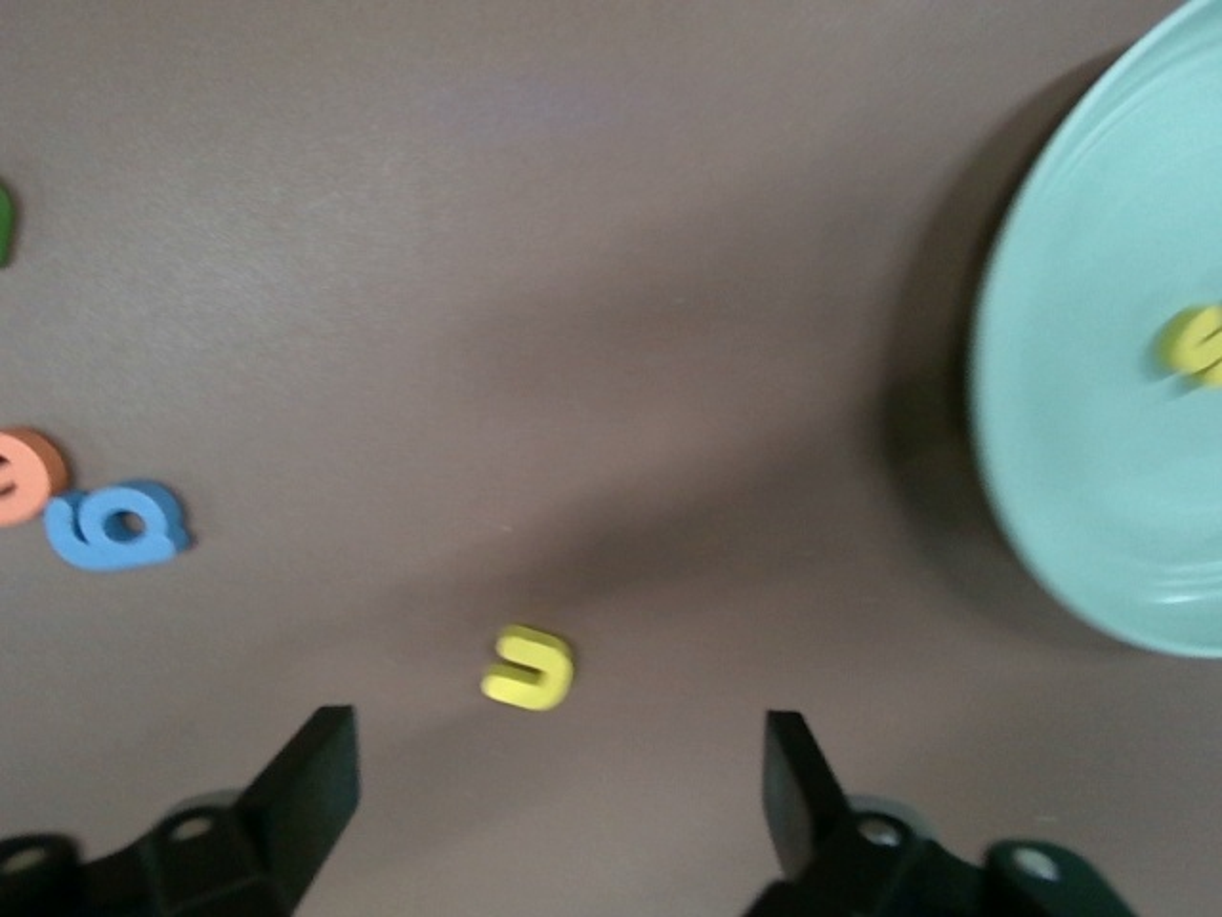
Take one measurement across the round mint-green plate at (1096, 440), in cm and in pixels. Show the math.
True size: about 15.3 cm
Opposite edges: (1095, 85), (1095, 625)
Size in pixels = 625 - 85 = 540 px
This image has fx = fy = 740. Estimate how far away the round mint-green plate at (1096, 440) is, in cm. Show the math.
Distance from the camera = focal length * true size / size in pixels = 740 * 15.3 / 540 = 21.0 cm
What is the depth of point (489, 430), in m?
0.221
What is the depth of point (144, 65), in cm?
19.1
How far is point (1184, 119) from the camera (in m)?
0.208
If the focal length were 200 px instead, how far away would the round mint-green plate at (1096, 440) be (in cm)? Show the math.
Distance from the camera = focal length * true size / size in pixels = 200 * 15.3 / 540 = 5.7 cm
